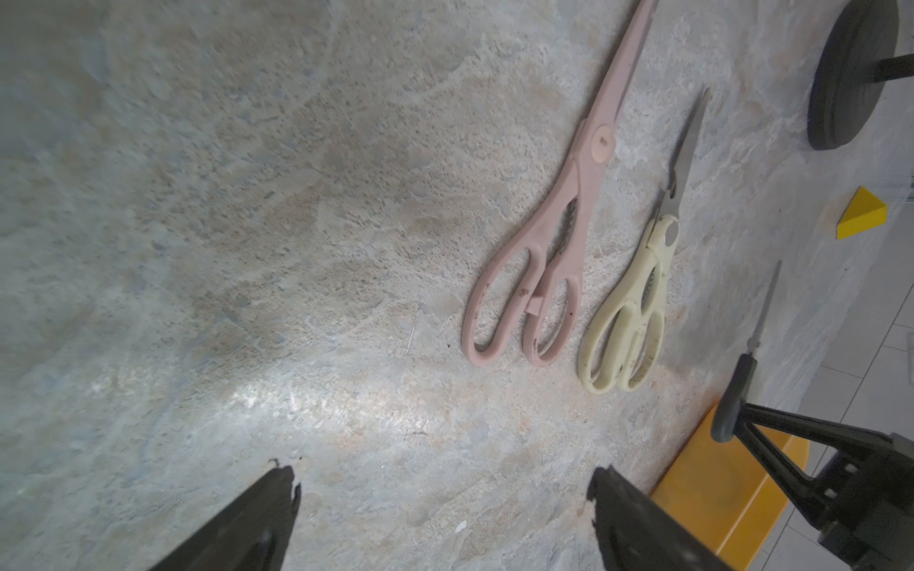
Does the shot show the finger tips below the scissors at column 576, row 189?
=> Yes.
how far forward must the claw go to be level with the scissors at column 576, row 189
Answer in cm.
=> 10.8cm.
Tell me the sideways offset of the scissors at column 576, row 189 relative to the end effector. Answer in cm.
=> Just about 6.7cm right.
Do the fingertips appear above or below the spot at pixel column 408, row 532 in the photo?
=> The fingertips appear above the spot at pixel column 408, row 532 in the photo.
